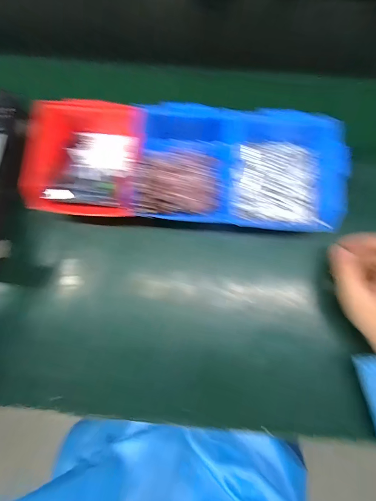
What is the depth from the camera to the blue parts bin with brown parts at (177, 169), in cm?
34.4
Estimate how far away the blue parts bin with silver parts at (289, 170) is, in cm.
34.6
